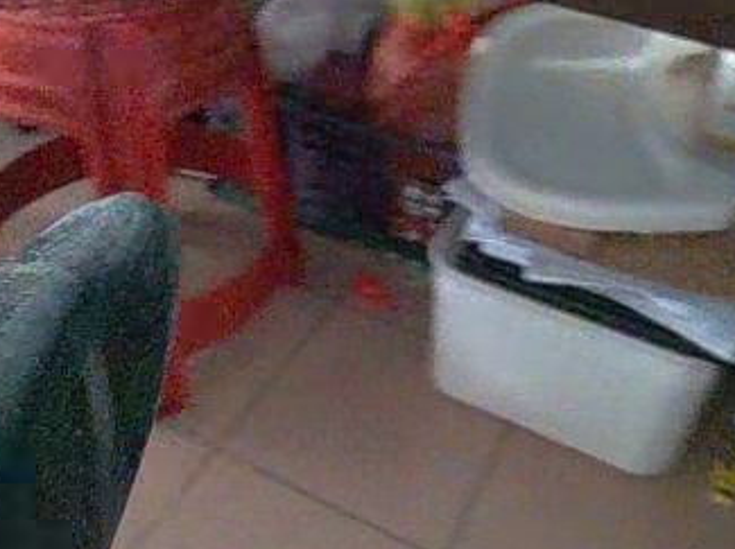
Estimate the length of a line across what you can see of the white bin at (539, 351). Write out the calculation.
True size ≈ 30.0 cm
Edge pixels: (434, 290), (686, 437)
Size in pixels = sqrt((686 - 434)^2 + (437 - 290)^2) = 292 px
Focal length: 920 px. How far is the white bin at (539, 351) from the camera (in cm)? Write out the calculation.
Depth = focal length * true size / size in pixels = 920 * 30.0 / 292 = 94.5 cm
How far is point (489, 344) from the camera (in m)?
0.980
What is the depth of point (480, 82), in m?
1.078
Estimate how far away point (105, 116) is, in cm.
84.4
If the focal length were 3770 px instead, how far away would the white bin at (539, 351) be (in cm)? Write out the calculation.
Depth = focal length * true size / size in pixels = 3770 * 30.0 / 292 = 387.3 cm
